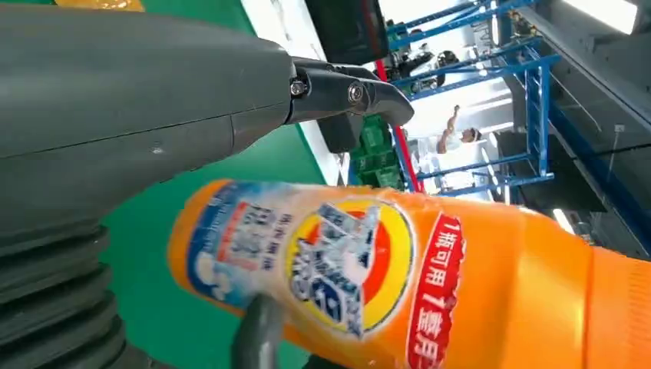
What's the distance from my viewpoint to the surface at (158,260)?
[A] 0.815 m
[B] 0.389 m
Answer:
B
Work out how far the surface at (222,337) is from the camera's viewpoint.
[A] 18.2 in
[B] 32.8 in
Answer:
A
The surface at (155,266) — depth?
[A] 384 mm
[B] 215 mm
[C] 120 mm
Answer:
A
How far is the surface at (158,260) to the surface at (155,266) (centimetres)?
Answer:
0.7 cm
